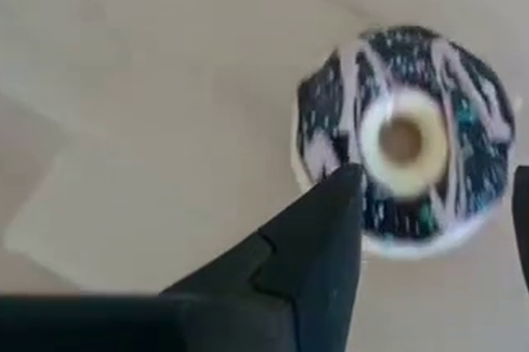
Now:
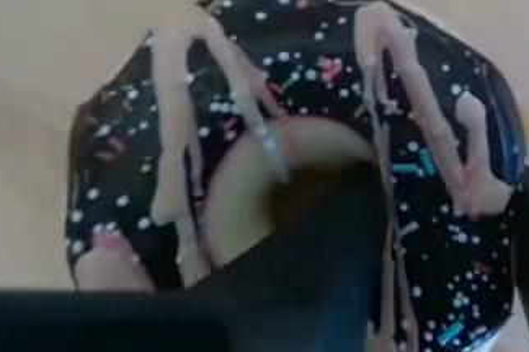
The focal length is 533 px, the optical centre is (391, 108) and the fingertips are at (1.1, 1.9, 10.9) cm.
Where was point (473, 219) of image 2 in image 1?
[496, 142]
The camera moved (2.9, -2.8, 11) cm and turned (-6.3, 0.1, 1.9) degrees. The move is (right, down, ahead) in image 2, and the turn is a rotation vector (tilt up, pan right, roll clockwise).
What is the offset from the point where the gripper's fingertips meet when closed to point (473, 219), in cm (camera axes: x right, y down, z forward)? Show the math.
Same point in image 1: (496, 142)
Lens distortion: small
With the camera's turn undone = (496, 142) rotated by (6.3, -0.1, -1.9) degrees = (495, 80)
Shift in y = 80 - 219 = -139 px
Pixels from centre = 80 - 108 = -28 px
Depth = (focal length * move down - pixels from centre * move ahead) / shift = (533 * (-2.8) - (-28) * 11) / (-139) = (-1492.4 - (-308)) / (-139) = -1184.4 / (-139) = 8.5 cm
Right of the camera = (x - centre x) * depth / focal length = (473 - 391) * 8.5 / 533 = 1.3 cm
Down from the camera = (y - centre y) * depth / focal length = (219 - 108) * 8.5 / 533 = 1.8 cm
Offset = (right, down, depth) - fingertips = (1.3, 1.8, 8.5) - (1.1, 1.9, 10.9) = (0.2, -0.1, -2.4) cm
Would the fingertips close on that exact spot? yes
